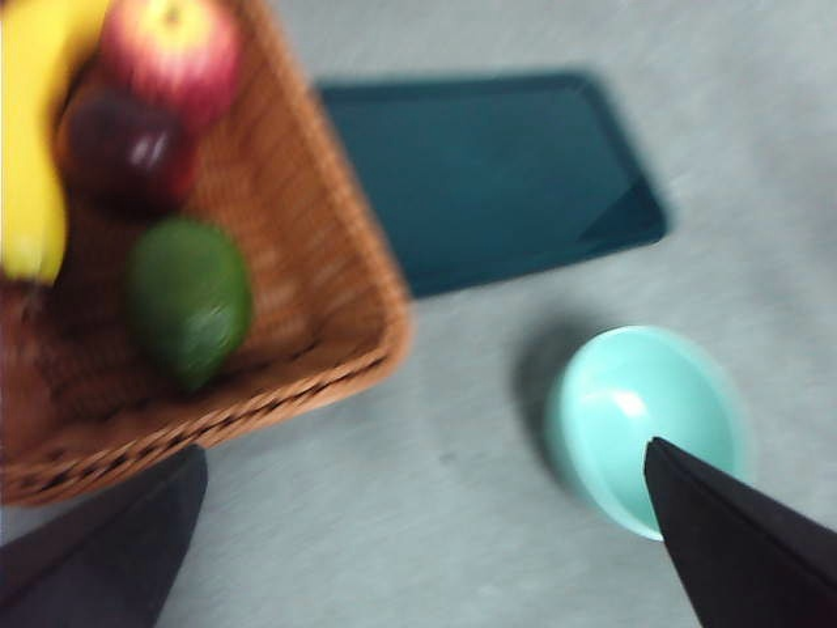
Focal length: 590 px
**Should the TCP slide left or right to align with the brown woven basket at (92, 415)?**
left

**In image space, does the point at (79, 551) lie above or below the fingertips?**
below

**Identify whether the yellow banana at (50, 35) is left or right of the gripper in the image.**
left

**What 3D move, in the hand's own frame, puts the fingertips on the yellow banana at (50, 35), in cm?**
19.2 left; 9.8 up; 22.5 forward

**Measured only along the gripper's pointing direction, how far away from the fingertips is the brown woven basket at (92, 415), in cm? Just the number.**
14.0

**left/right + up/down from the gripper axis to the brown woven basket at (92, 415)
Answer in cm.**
15.8 left; 7.1 down

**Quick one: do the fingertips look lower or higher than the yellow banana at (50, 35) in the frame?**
lower

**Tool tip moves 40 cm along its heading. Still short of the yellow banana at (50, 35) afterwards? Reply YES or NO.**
NO

